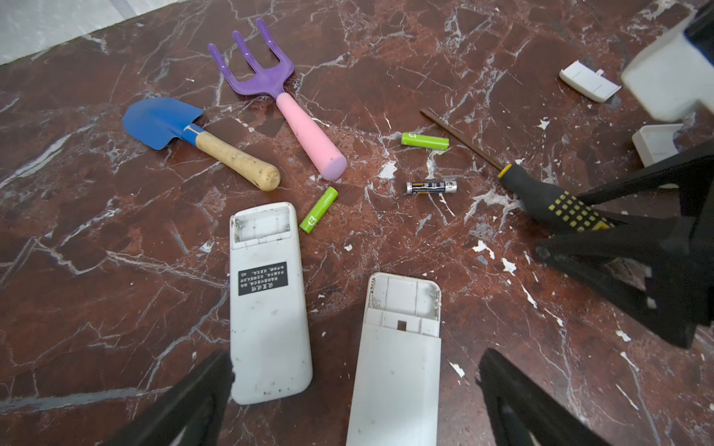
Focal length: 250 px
Distance (pixel <425, 229>, pixel <343, 45>) (m): 0.233
sensor-to-pixel <411, 113> distance (m): 0.256
viewer distance to pixel <425, 229> (m): 0.211
nearer to lens (pixel <504, 326> / pixel <71, 110>): pixel <504, 326>
est. distance pixel <411, 113> to pixel <100, 358> (m): 0.329
